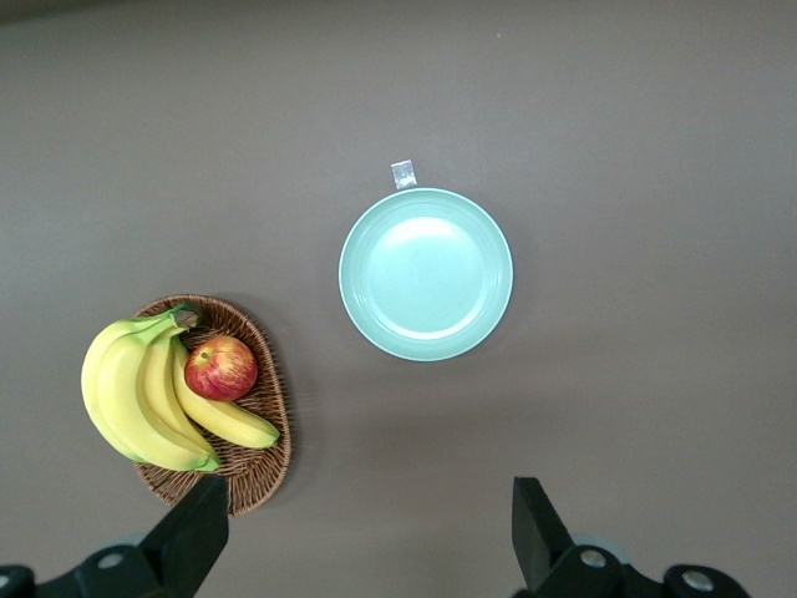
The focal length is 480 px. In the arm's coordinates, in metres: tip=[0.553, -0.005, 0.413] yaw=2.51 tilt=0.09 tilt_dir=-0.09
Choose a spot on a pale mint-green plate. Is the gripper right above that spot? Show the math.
Pale mint-green plate: pixel (426, 275)
Where the gripper would land: (419, 310)
Gap right in the picture ≈ 0.008 m
Gap up in the picture ≈ 0.041 m
Picture right, in the arm's axes = (cos(yaw), sin(yaw)) = (cos(2.51), sin(2.51)) = (-0.807, 0.590)
Picture up, in the arm's axes = (-sin(yaw), cos(yaw)) = (-0.590, -0.807)
Move = gap right × picture right + gap up × picture up = 0.008 × (-0.807, 0.590) + 0.041 × (-0.590, -0.807) = (-0.031, -0.028) m
Goal = tip + move = (0.553, -0.005) + (-0.031, -0.028) = (0.522, -0.033) m
Distance to move = √((-0.031)² + (-0.028)²) = 0.042 m
Lined up (within 0.02 m)? 0.042 ≥ 0.02, so no
